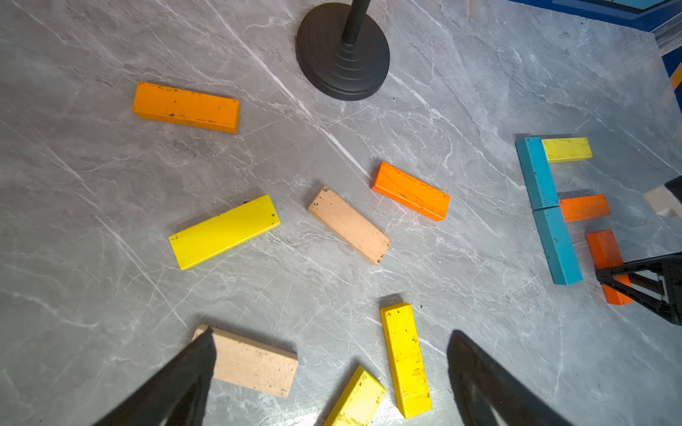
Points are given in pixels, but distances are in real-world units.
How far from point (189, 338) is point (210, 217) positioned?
0.098 metres

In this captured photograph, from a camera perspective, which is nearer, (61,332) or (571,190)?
(61,332)

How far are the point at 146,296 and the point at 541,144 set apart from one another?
48.2cm

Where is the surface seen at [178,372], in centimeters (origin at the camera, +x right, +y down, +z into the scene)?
(-4.6, 4.5, 7.0)

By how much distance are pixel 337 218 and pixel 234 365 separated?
146 mm

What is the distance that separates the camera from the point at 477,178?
12.08 inches

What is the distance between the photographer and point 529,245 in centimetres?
30.6

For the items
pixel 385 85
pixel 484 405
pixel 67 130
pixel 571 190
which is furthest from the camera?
pixel 571 190

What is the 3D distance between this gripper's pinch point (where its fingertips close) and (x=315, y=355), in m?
0.151

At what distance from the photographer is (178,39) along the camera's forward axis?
0.248 meters

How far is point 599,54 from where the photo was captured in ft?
1.379

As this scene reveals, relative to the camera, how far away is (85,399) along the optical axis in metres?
0.180

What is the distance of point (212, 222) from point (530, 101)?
45.7 centimetres

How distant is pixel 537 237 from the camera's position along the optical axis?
31.3cm

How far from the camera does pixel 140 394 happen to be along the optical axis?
63mm

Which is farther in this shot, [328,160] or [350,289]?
[328,160]

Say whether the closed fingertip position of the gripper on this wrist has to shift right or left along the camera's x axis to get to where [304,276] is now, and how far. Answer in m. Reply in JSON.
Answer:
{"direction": "left", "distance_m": 0.029}

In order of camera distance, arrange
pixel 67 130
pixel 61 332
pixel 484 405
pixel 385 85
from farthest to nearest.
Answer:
pixel 385 85 > pixel 67 130 > pixel 61 332 > pixel 484 405

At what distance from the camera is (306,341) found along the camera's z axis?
8.81 inches

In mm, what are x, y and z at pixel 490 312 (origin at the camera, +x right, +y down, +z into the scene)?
(181, 112, 276)

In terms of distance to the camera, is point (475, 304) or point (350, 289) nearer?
point (350, 289)

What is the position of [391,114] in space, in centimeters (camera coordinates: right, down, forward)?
(7.1, -10.9, 29.3)

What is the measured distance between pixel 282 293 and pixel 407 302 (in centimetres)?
13.1

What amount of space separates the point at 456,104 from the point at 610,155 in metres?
0.284

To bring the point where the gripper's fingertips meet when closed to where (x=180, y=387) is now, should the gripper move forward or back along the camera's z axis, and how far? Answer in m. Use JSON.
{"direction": "back", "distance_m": 0.025}

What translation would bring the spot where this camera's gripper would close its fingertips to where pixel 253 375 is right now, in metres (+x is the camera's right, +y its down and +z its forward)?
(-0.066, 0.078, 0.101)

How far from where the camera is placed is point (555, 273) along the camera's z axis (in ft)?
0.986
